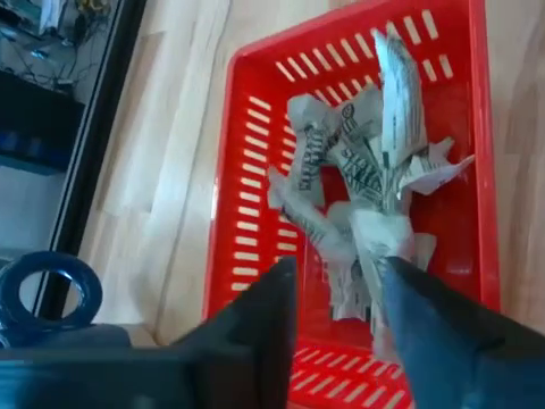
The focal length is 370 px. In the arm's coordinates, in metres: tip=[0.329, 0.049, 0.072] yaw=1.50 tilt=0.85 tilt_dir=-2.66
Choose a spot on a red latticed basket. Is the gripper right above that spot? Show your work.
Red latticed basket: at (317, 60)
Going straight down, the gripper lands at: (410, 294)
Offset right in the picture ~ -0.018 m
Offset up in the picture ~ 0.100 m
Picture right, in the arm's axes = (cos(yaw), sin(yaw)) = (cos(1.50), sin(1.50)) = (0.071, 0.997)
Picture up, in the arm's axes = (-sin(yaw), cos(yaw)) = (-0.997, 0.071)
Move = offset right * picture right + offset up * picture up = -0.018 * (0.071, 0.997) + 0.100 * (-0.997, 0.071) = (-0.101, -0.011) m
Target = tip + move = (0.329, 0.049) + (-0.101, -0.011) = (0.228, 0.038) m
Length of the move = sqrt((-0.101)**2 + (-0.011)**2) = 0.102 m
Lined up (within 0.02 m)? 0.102 >= 0.02, so no
